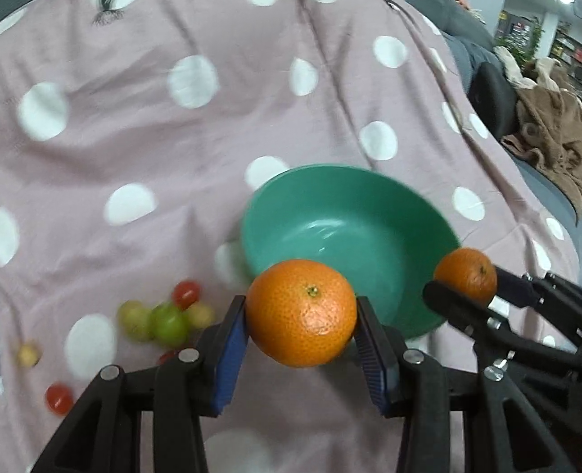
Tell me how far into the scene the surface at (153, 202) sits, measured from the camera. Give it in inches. That's 12.8 inches.
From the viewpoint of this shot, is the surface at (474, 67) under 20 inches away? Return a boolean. false
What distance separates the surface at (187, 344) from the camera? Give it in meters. About 0.215 meters from the camera.
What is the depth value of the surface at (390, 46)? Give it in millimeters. 402 millimeters.
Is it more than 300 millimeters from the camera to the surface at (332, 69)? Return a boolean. true
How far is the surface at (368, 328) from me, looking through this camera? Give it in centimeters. Close to 9.1 centimeters.
